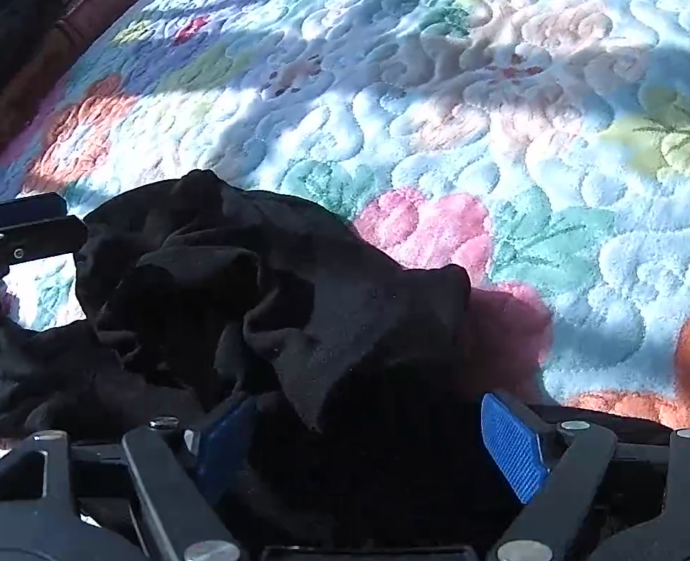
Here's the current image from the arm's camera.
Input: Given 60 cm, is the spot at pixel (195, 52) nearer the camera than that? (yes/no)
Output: yes
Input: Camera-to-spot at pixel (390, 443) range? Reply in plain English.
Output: Roughly 16.1 cm from the viewpoint.
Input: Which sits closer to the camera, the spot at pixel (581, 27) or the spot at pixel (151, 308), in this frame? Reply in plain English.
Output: The spot at pixel (151, 308) is closer to the camera.
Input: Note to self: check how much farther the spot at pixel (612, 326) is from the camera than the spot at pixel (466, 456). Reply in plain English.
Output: Roughly 2.4 cm.
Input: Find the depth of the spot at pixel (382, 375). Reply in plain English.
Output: It's 16.1 cm away.
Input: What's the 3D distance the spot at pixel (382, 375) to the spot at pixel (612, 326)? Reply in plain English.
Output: They're about 9.2 cm apart.
